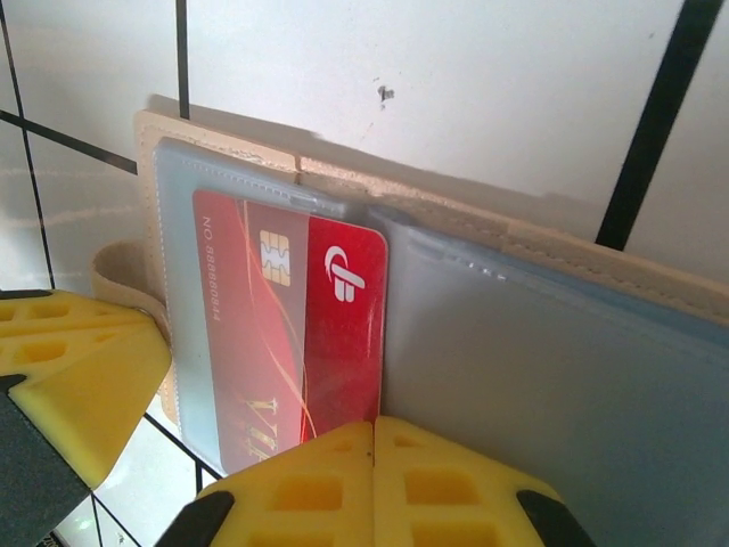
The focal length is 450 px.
### Less than 20 centimeters between the lens and the card seen at (x=297, y=331)?
A: Yes B: No
A

### Which is farther from the spot the photo was taken from, the surface at (x=190, y=247) or the holder seen at (x=547, y=376)?
A: the holder seen at (x=547, y=376) B: the surface at (x=190, y=247)
B

### Estimate the camera's range to the surface at (x=291, y=226).
A: 13 centimeters B: 6 centimeters C: 18 centimeters D: 9 centimeters
D

### Which lies at the greater depth: the surface at (x=117, y=198) or the surface at (x=596, y=242)?
A: the surface at (x=596, y=242) B: the surface at (x=117, y=198)
B

### Kindly provide the distance between the card seen at (x=297, y=331) and the holder seen at (x=547, y=376). A rough figure will do.
5 centimeters

### distance camera the surface at (x=358, y=198)
A: 17 centimeters B: 35 centimeters C: 9 centimeters
C

